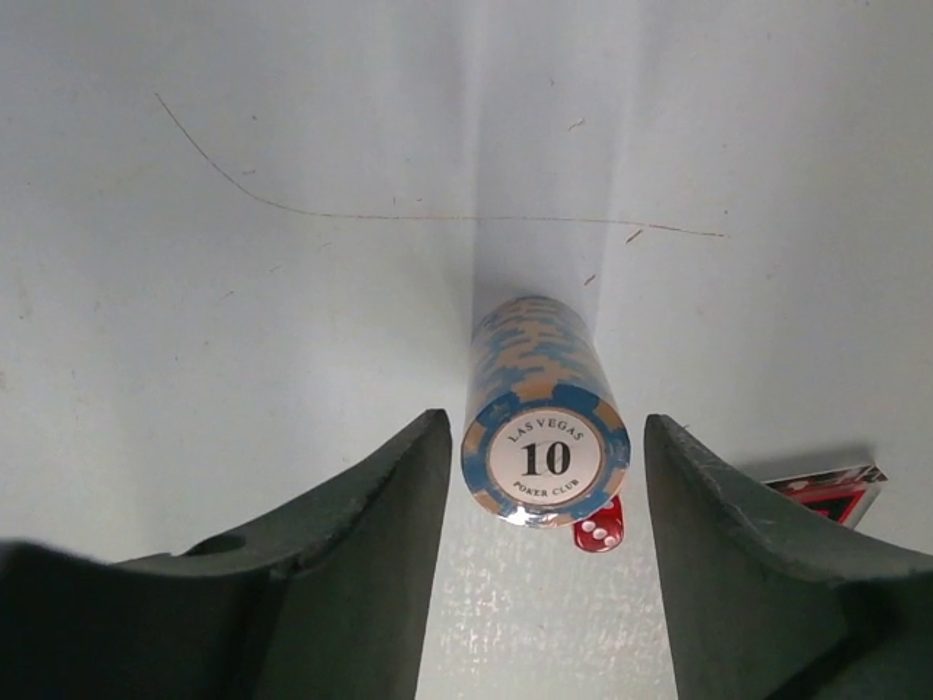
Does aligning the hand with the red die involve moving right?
Yes
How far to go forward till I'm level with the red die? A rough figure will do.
Around 7 mm
